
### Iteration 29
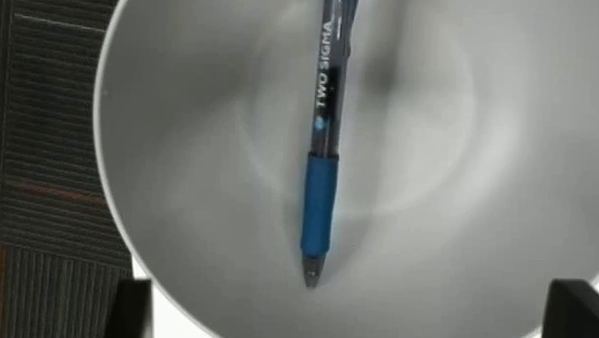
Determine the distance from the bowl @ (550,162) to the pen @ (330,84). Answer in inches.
Approx. 3.2 inches.

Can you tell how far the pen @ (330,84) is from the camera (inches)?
Approx. 10.4 inches.

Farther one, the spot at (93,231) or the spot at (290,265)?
The spot at (93,231).

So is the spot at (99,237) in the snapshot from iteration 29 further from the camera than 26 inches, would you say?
Yes.


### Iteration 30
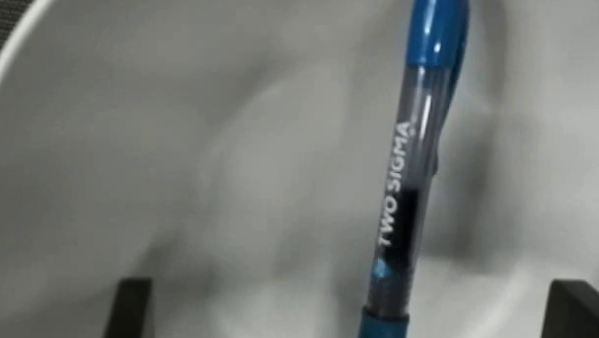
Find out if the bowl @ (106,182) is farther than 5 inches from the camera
Yes.

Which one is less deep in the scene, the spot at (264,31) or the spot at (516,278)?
The spot at (264,31).

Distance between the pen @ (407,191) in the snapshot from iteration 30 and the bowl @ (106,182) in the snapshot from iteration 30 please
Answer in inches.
Approx. 2.7 inches.


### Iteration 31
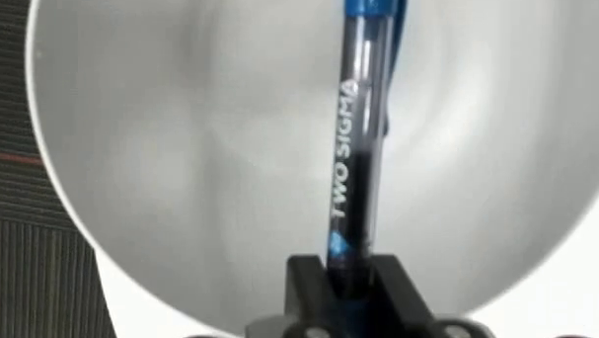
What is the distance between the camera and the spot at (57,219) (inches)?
Approx. 41.5 inches.

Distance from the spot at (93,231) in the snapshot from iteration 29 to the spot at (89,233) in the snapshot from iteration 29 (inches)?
Approx. 0.3 inches.


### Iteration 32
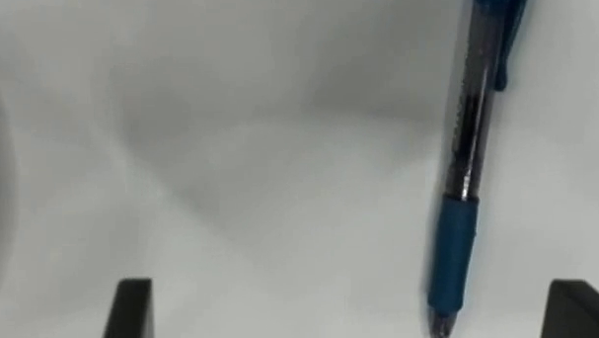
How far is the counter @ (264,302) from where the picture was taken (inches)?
Approx. 9.8 inches.

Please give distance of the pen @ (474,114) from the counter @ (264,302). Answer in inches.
Approx. 3.6 inches.

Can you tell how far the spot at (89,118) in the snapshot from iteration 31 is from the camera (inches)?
Approx. 9.0 inches.

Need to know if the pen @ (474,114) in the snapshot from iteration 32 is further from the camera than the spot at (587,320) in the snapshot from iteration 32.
Yes.

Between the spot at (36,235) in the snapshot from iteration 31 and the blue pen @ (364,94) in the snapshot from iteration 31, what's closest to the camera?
The blue pen @ (364,94) in the snapshot from iteration 31.

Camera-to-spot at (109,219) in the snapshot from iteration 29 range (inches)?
Approx. 41.4 inches.

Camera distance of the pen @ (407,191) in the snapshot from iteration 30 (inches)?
Approx. 6.7 inches.

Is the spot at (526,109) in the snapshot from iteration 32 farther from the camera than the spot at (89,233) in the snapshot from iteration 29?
No.

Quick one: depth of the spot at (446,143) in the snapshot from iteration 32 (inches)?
Approx. 9.3 inches.

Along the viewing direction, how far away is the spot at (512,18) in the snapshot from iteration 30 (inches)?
Approx. 6.8 inches.

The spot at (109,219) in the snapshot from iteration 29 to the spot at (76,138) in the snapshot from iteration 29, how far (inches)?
Approx. 5.1 inches.

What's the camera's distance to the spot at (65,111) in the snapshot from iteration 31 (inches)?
Approx. 8.7 inches.

